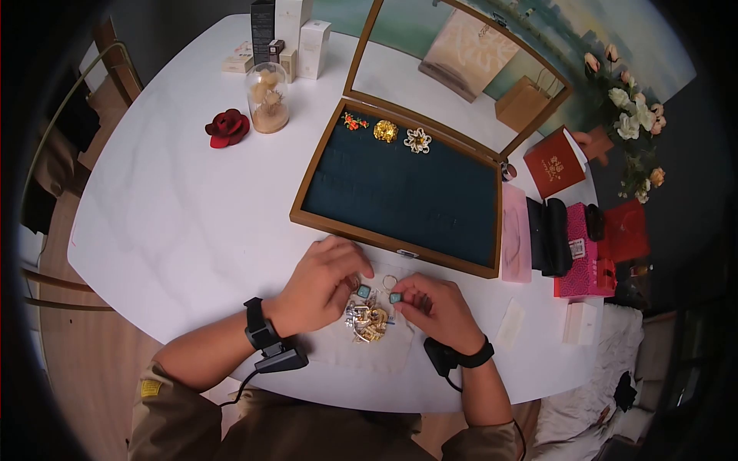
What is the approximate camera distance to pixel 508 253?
16.24 inches

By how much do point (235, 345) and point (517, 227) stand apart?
517 mm

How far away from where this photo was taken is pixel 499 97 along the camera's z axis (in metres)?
0.531

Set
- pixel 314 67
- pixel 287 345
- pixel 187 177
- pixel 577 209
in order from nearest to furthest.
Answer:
1. pixel 287 345
2. pixel 187 177
3. pixel 314 67
4. pixel 577 209

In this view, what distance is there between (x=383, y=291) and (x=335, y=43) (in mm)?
542

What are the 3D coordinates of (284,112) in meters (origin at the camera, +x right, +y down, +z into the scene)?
(-0.168, -0.227, 0.343)

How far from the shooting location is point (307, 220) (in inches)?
12.44

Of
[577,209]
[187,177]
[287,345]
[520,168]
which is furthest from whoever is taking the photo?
[520,168]

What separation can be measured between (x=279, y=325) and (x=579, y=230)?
613 millimetres

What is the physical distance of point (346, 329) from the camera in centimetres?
31.5

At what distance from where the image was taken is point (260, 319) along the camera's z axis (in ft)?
0.791

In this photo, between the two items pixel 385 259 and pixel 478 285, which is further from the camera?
pixel 478 285

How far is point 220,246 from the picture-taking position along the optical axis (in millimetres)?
291

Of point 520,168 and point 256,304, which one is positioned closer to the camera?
point 256,304

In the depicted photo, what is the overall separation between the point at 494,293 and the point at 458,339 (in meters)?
0.168

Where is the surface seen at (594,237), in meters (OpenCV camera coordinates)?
(0.475, -0.012, 0.366)

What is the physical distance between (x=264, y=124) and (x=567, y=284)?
705 mm

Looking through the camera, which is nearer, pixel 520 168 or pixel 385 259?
pixel 385 259

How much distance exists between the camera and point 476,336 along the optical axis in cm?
28.8

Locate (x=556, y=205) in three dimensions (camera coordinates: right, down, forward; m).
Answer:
(0.400, -0.085, 0.426)

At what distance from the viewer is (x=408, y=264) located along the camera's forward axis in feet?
1.196

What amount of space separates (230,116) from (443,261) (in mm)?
433

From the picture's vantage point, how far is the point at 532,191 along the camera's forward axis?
502 mm
